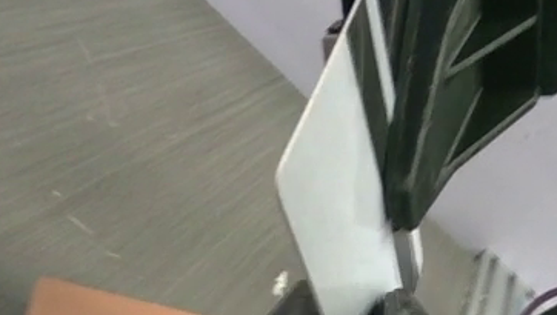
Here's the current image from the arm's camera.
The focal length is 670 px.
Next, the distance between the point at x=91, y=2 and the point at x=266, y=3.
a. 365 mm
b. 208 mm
b
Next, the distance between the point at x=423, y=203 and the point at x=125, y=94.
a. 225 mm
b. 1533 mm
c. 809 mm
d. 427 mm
d
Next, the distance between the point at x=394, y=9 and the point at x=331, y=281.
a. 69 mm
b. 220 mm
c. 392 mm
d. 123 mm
a
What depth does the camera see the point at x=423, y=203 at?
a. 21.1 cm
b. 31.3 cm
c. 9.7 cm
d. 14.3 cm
d
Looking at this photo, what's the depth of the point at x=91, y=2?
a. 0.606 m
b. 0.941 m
a
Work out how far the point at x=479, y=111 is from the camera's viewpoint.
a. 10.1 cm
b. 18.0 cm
b
